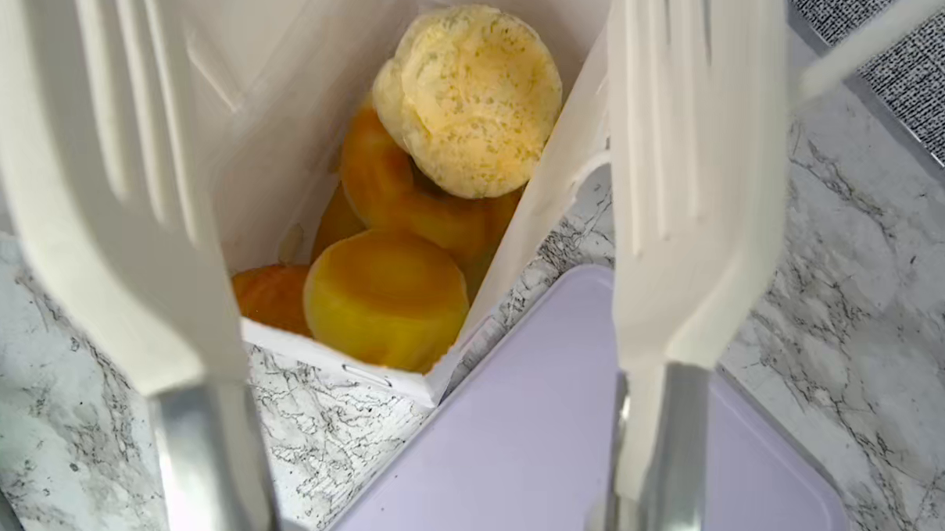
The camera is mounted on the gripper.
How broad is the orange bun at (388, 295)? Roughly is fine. 7 centimeters.
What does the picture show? A gripper's two pale fingers are above an open white container of bun-like items, next to a flat lilac object on a marble-patterned surface.
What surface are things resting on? A white and grey marble-patterned surface
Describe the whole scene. Two pale, slotted gripper fingers reach in from the sides over a white and grey marble-patterned surface. Between them is an open white box or bag holding several bread-like items, one pale and speckled and the others golden or orange-brown. A flat lilac board or tray with rounded corners lies nearby, and a grey textured patch shows in the top right corner.
